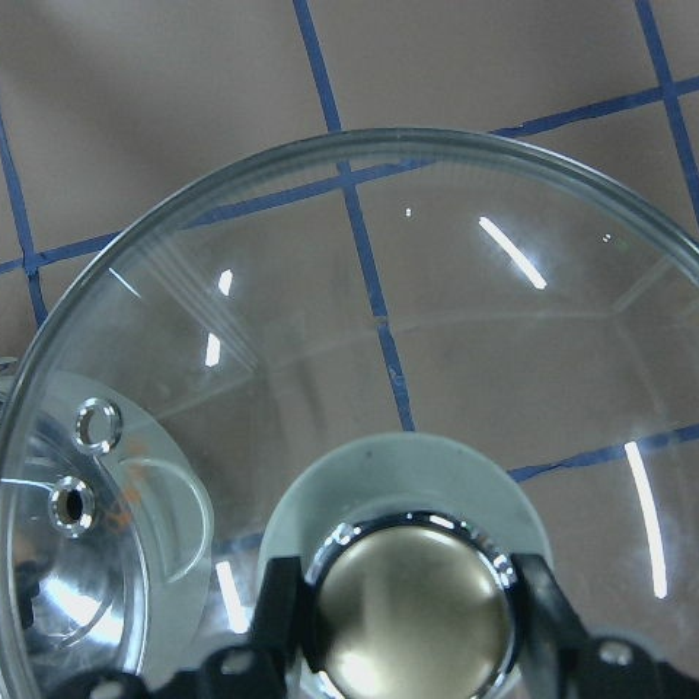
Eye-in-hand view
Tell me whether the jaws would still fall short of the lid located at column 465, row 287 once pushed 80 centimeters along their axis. no
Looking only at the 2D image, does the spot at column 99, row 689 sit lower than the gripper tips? Yes.
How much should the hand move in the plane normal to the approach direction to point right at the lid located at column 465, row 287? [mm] Go 65 millimeters to the right and 66 millimeters up.
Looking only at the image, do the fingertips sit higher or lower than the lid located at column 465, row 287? In the image, the fingertips appear lower than the lid located at column 465, row 287.
